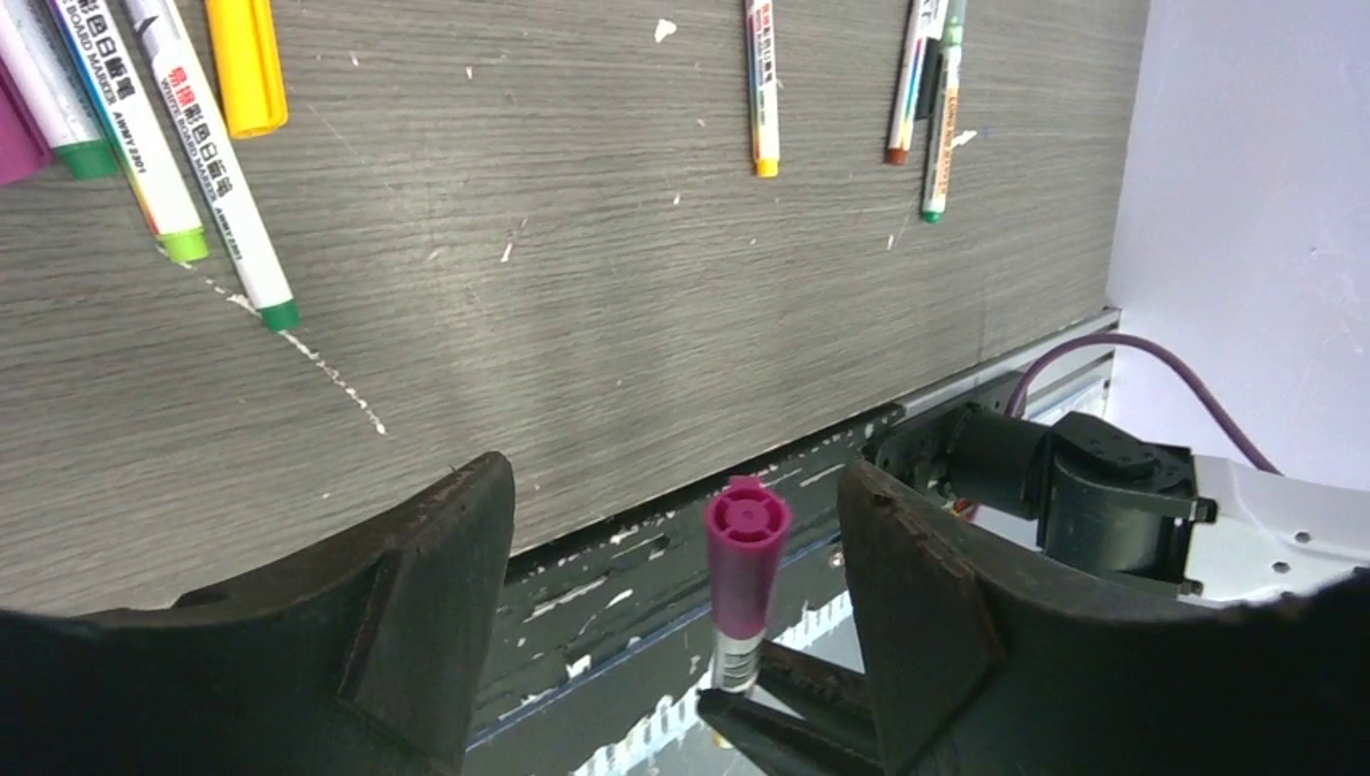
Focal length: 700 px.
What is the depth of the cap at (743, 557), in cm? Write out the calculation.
Physical span ~ 1.1 cm
Edge pixels: (708, 557), (781, 557)
Span in pixels = 781 - 708 = 73 px
Depth = focal length * physical span / span in pixels = 700 * 1.1 / 73 = 10.5 cm
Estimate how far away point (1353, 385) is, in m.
0.538
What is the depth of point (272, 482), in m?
0.207
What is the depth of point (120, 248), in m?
0.172
